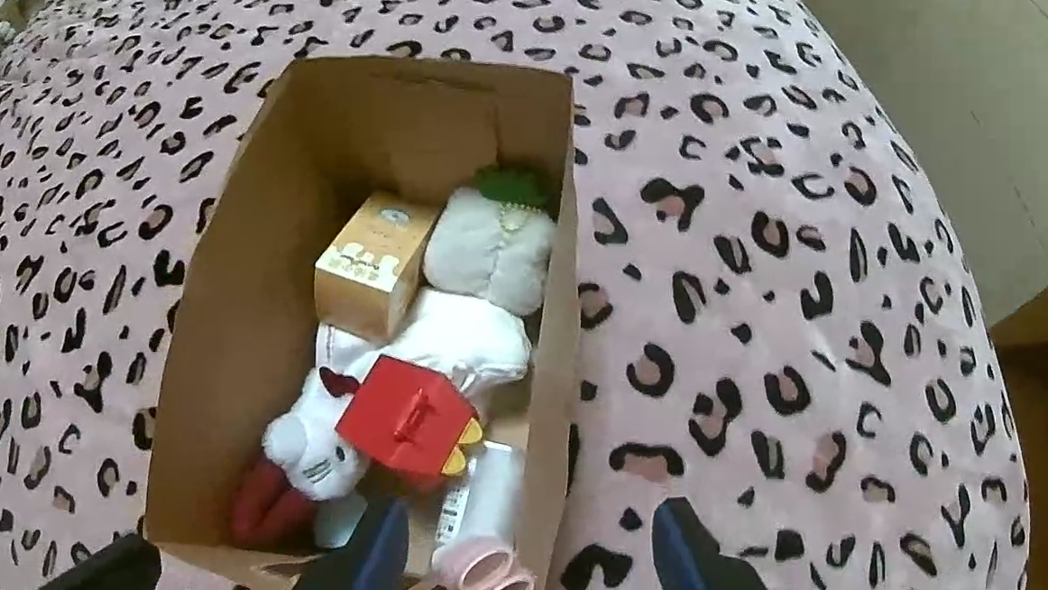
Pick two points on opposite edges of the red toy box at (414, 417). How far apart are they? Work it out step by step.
True size ≈ 5.1 cm
Edge pixels: (388, 468), (438, 373)
Size in pixels = √((438 - 388)² + (468 - 373)²) = 107 px
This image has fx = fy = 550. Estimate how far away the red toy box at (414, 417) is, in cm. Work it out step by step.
Distance = focal length · true size / size in pixels = 550 · 5.1 / 107 = 26.2 cm
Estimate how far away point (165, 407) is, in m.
0.178
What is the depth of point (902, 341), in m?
0.358
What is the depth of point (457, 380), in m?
0.293
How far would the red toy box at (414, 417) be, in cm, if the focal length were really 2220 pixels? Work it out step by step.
Distance = focal length · true size / size in pixels = 2220 · 5.1 / 107 = 105.8 cm
